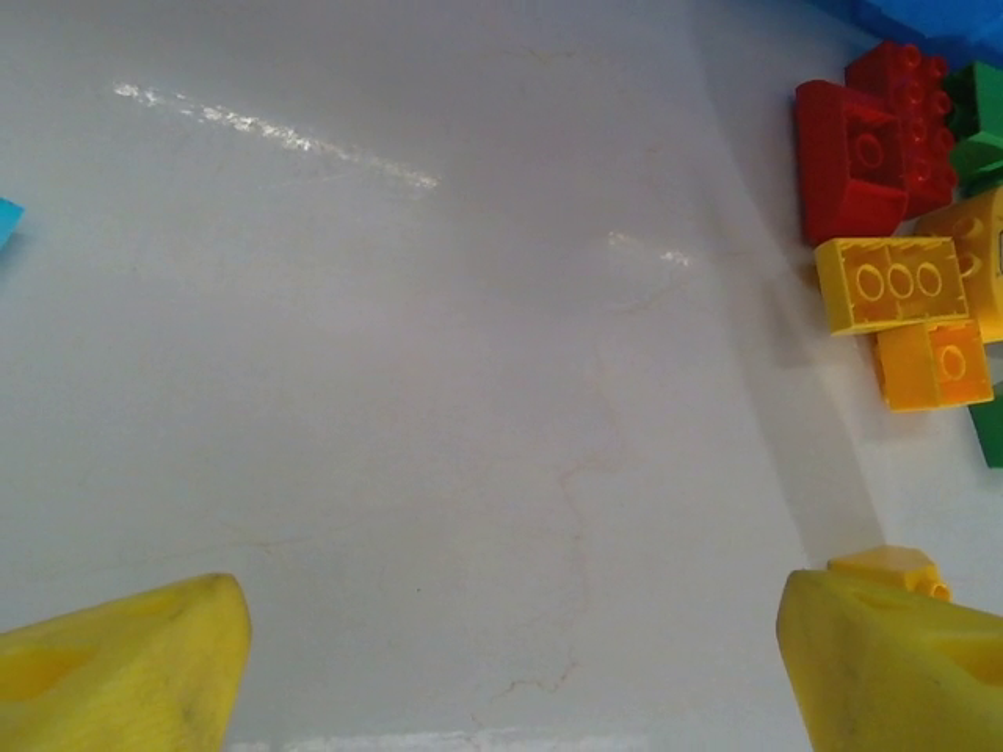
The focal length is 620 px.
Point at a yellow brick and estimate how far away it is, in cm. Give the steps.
Position in the image: (883, 282)
Opposite edges: (885, 239), (898, 325)
Apparent size = √((898 − 885)² + (325 − 239)²) = 87 px
Actual size ≈ 3.2 cm
Depth = focal length × actual size / apparent size = 620 × 3.2 / 87 = 22.8 cm
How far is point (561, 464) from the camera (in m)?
0.186
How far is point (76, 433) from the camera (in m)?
0.142
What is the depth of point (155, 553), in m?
0.144
